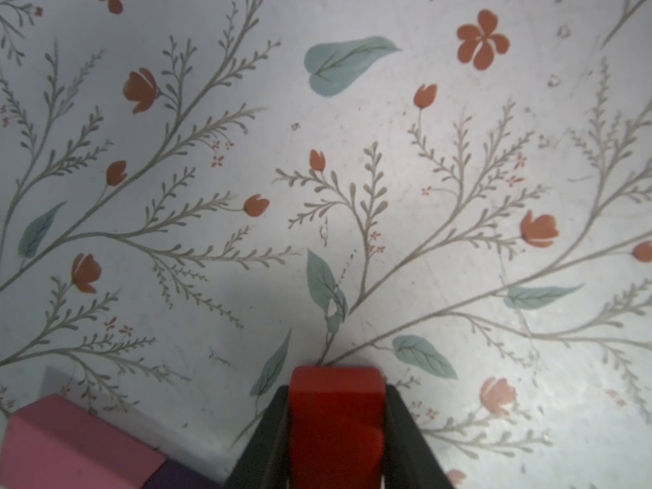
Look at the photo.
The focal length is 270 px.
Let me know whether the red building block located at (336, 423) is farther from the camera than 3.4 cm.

yes

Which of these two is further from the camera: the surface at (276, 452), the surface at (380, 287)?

surface at (380, 287)

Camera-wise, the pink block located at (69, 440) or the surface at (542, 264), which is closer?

surface at (542, 264)

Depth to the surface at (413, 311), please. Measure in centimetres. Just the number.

9.4

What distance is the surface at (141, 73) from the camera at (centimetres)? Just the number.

11.0

